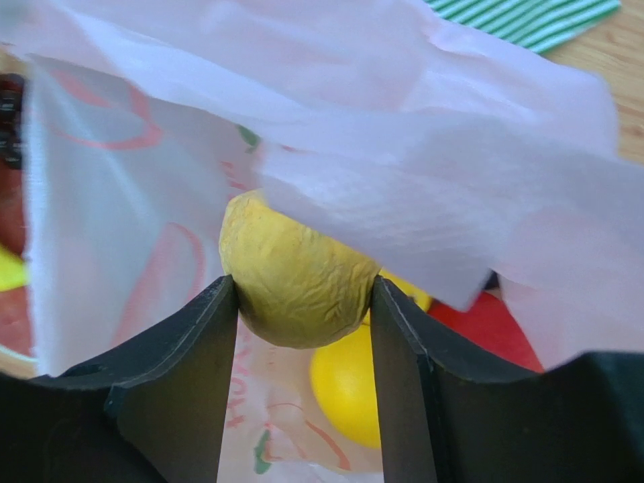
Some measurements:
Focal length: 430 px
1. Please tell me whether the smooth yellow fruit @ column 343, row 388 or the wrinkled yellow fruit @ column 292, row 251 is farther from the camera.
The smooth yellow fruit.
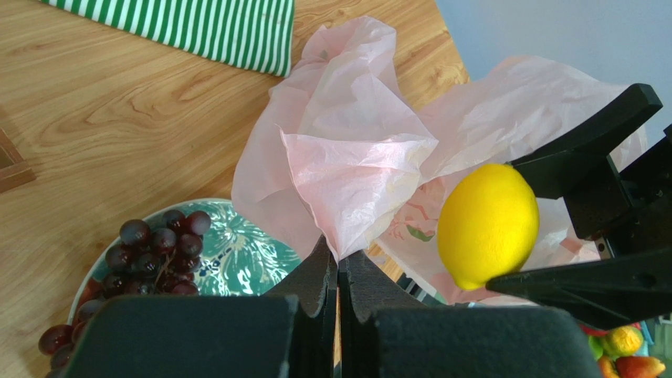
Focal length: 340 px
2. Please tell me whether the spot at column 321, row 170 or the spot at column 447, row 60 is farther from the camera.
The spot at column 447, row 60.
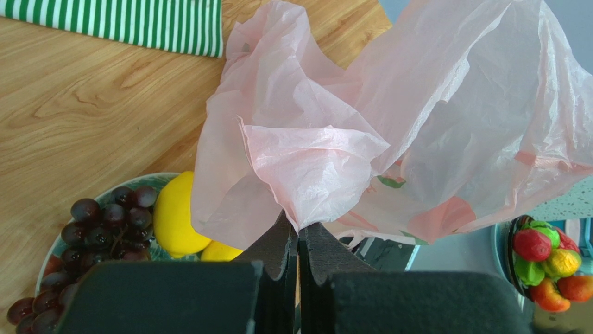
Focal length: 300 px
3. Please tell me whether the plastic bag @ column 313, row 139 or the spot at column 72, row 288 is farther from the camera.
The spot at column 72, row 288.
